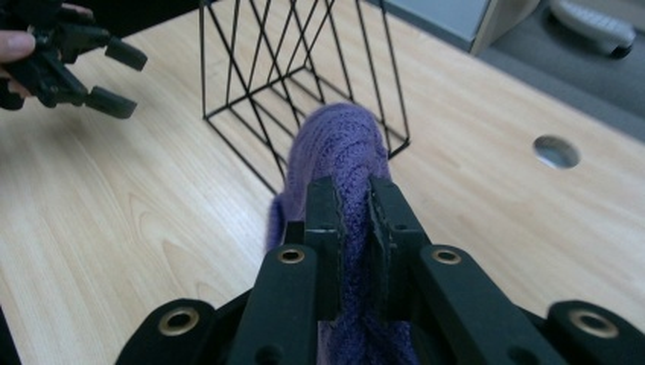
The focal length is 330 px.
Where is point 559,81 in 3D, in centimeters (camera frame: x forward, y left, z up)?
(134.8, -97.5, 41.5)

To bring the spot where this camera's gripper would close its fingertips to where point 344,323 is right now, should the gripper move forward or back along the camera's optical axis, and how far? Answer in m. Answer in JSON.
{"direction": "back", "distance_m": 0.023}

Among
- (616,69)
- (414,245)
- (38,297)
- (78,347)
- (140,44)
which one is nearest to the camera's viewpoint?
(414,245)

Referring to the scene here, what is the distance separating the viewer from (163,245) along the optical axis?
0.305 metres

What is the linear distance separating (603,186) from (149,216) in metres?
0.467

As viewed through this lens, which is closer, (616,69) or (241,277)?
(241,277)

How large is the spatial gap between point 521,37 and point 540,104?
4.631ft

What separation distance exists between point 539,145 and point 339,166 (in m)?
0.366

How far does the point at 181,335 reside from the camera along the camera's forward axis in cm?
5.3

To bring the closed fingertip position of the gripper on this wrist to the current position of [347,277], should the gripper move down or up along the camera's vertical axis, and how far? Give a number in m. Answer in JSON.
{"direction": "down", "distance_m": 0.020}

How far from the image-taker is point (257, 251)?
302mm

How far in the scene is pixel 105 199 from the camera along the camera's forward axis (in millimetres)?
334

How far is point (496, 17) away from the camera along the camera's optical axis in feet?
4.435

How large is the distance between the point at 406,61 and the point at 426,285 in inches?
18.06

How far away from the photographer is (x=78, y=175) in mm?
351

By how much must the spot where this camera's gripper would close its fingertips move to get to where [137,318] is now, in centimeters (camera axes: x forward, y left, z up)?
(15.6, 15.9, -10.5)

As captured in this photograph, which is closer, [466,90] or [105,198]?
[105,198]

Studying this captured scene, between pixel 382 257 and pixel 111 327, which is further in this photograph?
pixel 111 327

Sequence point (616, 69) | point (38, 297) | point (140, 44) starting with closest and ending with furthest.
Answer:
point (38, 297) → point (140, 44) → point (616, 69)

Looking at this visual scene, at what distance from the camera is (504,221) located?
32.2cm

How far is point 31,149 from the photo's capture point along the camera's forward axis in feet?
1.216

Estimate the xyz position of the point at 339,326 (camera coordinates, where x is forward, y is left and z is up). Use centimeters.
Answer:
(8.9, -0.5, -3.9)

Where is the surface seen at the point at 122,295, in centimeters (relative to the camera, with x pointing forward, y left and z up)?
(27.8, 16.9, -9.6)

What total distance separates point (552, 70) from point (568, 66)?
84 mm

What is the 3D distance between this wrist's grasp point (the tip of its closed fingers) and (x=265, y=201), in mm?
232

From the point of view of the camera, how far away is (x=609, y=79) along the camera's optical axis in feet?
4.453

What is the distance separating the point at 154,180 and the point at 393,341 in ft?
1.081
